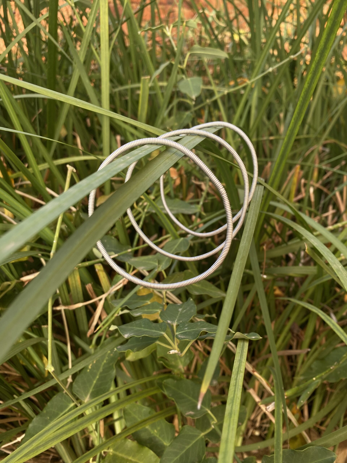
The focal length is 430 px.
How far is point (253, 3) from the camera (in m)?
0.52
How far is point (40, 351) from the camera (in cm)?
43.7
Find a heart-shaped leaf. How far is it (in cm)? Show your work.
Location: (195, 286)
Endpoints: (169, 275), (225, 295)
Size in the image = √((225 - 169)² + (295 - 275)²) = 59 px
Actual size ≈ 5.5 cm
Depth = focal length × actual size / size in the image = 430 × 5.5 / 59 = 40.1 cm
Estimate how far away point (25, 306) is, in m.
0.22
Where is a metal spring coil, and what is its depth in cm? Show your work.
Location: (214, 181)
Endpoints: (140, 284), (231, 124)
Size in the image = √((231 - 140)² + (284 - 124)²) = 184 px
Actual size ≈ 14.7 cm
Depth = focal length × actual size / size in the image = 430 × 14.7 / 184 = 34.4 cm
